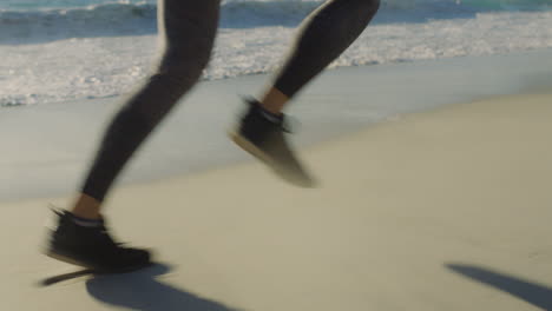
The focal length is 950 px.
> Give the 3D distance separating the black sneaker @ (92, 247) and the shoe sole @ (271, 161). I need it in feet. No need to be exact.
~2ft
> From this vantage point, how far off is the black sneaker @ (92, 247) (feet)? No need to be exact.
8ft or so.
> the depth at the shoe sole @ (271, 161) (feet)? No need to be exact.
It's 8ft away.
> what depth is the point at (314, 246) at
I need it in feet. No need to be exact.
Somewhere near 8ft.
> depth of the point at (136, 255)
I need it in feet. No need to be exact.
8ft or so.
